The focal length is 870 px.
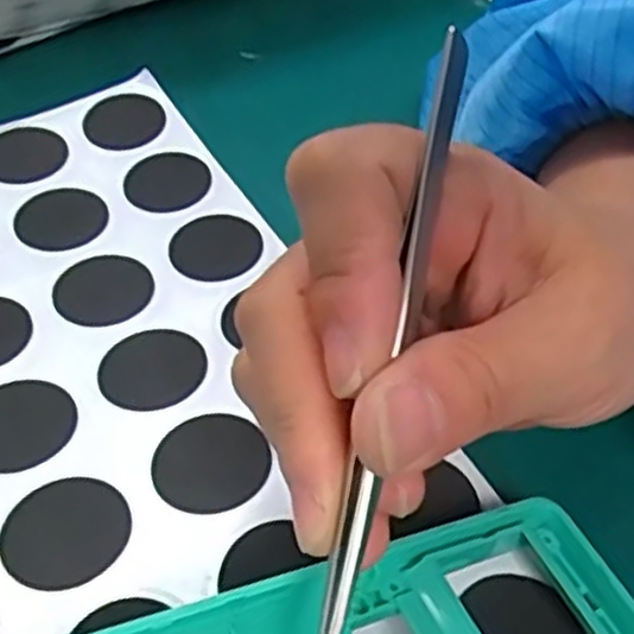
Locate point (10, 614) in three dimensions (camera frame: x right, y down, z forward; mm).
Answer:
(-68, 66, 199)

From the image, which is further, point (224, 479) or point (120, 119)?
point (120, 119)

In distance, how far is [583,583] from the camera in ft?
0.65

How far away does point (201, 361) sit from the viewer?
247 millimetres

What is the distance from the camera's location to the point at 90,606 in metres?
0.20

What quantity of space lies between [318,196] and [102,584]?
10.8 cm

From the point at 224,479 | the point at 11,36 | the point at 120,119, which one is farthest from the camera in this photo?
the point at 11,36

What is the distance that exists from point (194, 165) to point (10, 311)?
8.4 centimetres

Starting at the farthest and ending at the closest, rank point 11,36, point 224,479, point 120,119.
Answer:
point 11,36 > point 120,119 > point 224,479

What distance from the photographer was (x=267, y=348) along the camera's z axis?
0.16 meters

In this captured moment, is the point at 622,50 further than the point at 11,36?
No

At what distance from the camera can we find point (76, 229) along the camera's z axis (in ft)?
0.94

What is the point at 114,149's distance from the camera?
0.31m

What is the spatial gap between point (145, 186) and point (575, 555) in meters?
0.19

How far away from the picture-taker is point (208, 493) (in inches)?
8.53

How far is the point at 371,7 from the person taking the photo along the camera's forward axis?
429 mm

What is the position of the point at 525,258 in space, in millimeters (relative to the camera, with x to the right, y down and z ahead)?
(42, -12, 173)

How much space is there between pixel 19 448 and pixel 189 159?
125 millimetres

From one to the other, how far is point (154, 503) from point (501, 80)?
0.15 m

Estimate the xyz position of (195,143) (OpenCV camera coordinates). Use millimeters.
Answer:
(-44, -63, 316)

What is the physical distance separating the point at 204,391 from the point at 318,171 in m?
0.11

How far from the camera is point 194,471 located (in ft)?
0.73
